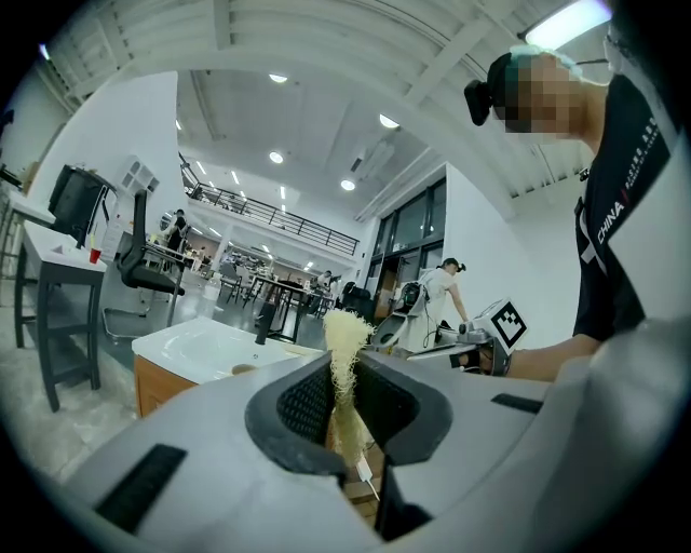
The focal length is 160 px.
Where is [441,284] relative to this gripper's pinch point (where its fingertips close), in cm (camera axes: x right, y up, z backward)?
(101.1, -6.8, -142.2)

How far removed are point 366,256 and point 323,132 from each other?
15.837 ft

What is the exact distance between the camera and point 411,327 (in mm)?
1500

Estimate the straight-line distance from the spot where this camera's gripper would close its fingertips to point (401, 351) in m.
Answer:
1.673

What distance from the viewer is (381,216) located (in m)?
6.457

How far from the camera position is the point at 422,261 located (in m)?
3.754

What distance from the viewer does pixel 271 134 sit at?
15.288ft

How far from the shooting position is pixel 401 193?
5.022m

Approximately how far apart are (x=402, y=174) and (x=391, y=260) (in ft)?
9.106

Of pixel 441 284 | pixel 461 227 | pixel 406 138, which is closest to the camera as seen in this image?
pixel 441 284

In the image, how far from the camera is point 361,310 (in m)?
2.395

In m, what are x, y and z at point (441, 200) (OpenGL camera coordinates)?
(2.636, 1.949, -3.758)

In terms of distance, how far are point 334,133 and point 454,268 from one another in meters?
5.686

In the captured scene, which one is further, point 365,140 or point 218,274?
point 365,140

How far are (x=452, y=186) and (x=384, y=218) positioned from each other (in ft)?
12.132

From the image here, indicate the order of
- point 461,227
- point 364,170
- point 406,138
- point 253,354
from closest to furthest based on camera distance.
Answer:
point 253,354 < point 461,227 < point 406,138 < point 364,170

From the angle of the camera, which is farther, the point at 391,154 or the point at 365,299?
the point at 391,154

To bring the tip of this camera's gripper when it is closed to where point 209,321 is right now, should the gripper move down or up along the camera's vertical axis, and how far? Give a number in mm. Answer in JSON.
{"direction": "down", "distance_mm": 161}

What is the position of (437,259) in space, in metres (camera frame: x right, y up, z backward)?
(2.143, 0.297, -3.350)

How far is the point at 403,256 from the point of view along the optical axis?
178.26 inches

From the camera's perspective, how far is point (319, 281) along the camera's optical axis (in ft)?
17.956

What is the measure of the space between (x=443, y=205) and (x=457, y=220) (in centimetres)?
130.8

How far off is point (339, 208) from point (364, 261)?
308.3 cm

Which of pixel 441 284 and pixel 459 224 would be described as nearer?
pixel 441 284

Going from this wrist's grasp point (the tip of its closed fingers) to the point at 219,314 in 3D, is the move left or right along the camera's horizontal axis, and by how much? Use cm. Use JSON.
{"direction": "left", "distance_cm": 196.2}

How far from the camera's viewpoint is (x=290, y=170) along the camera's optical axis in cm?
613.7

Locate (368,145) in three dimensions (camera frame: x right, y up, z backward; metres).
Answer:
(0.829, 4.065, -4.356)
